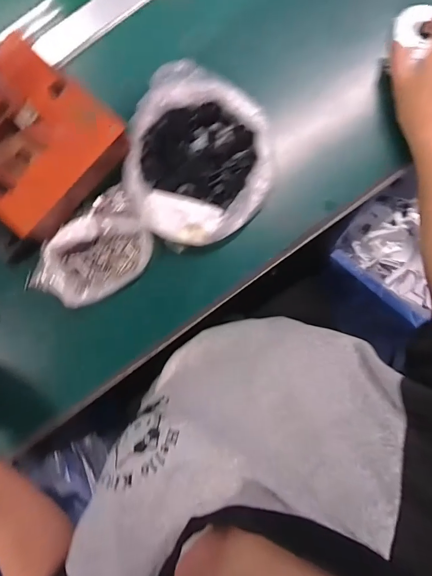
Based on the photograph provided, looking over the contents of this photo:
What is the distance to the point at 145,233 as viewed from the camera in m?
0.40

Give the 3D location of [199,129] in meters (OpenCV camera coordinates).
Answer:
(-0.020, -0.191, 0.411)

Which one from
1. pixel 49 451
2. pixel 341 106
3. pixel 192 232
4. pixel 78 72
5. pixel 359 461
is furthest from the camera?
pixel 49 451

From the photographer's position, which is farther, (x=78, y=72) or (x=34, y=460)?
(x=34, y=460)

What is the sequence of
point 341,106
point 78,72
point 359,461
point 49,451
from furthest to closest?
point 49,451, point 341,106, point 78,72, point 359,461

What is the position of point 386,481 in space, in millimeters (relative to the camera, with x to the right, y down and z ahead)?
(99, 113, 199)

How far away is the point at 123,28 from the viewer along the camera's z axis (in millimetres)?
431

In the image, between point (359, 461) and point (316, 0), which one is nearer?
point (359, 461)

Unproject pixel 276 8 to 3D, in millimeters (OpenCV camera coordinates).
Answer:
(80, -369, 450)

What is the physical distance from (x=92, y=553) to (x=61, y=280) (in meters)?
0.26

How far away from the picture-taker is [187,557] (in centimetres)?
22.0

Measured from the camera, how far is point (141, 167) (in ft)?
1.29

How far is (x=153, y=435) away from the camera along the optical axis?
301 millimetres

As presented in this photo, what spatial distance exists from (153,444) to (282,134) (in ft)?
1.54

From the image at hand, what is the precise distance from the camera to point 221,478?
25.2cm

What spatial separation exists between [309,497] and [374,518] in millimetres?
38

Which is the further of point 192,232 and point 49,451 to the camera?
point 49,451

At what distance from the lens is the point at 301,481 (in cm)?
22.0

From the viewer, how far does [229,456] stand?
25.7 centimetres

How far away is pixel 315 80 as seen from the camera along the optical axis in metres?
0.49

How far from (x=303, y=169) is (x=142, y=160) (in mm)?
270

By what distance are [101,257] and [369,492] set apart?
35.2cm

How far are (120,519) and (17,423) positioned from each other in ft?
0.86
